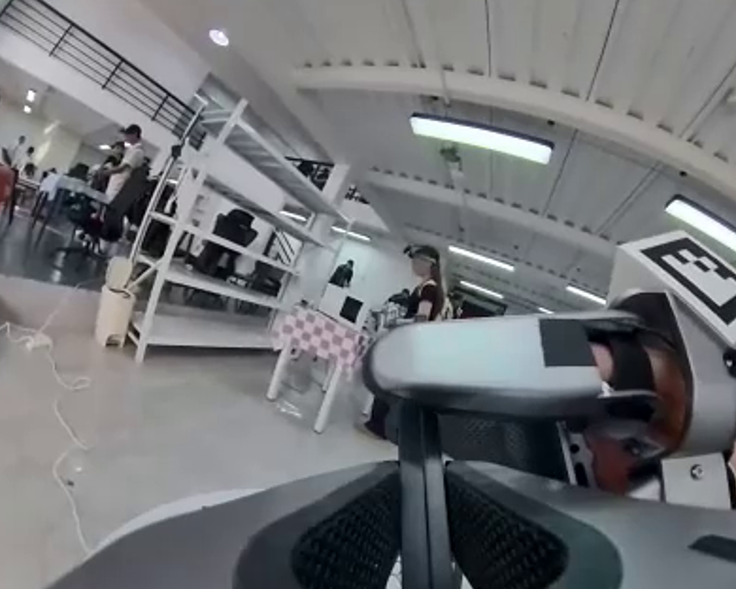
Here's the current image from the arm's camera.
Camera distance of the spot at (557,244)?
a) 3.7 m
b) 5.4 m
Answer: a
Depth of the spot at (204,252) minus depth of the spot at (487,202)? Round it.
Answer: -0.7 m
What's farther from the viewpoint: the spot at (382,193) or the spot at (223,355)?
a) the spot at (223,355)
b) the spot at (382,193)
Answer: b
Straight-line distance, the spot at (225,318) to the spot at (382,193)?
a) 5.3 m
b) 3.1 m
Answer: b
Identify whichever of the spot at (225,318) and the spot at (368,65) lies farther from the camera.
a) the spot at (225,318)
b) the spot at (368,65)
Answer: a
